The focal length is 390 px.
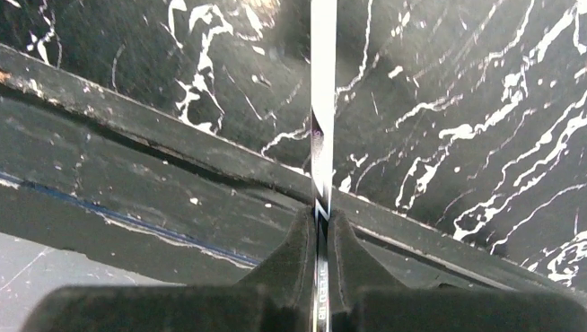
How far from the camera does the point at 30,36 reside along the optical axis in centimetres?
21.7

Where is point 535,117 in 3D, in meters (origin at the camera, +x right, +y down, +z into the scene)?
(0.152, -0.030, 0.230)

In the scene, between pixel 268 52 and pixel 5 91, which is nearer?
pixel 268 52

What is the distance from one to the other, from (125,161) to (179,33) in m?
0.101

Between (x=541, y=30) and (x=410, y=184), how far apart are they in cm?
12.1

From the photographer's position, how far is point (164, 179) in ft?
0.902

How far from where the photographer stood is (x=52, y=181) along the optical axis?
27.8 centimetres

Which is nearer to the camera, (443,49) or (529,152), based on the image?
(443,49)

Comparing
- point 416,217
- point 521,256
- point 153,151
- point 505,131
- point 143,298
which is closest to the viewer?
point 143,298

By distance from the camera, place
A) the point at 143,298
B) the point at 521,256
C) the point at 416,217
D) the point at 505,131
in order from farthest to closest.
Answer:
1. the point at 521,256
2. the point at 416,217
3. the point at 505,131
4. the point at 143,298

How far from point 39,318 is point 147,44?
206mm

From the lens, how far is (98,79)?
0.230m

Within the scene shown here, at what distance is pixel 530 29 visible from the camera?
19.9 cm

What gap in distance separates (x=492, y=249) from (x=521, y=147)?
10.0 cm

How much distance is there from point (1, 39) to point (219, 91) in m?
0.115

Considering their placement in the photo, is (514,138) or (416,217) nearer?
(514,138)

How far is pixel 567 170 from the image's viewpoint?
25.3 cm

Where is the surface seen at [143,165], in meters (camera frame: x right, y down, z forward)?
(-0.100, 0.000, 0.270)

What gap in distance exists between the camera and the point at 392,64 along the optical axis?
0.706 feet

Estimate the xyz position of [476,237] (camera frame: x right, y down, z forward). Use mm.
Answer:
(145, 57, 295)

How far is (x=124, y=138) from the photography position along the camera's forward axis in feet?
0.848

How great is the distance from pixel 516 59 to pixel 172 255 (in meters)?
0.279

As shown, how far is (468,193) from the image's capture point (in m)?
0.268
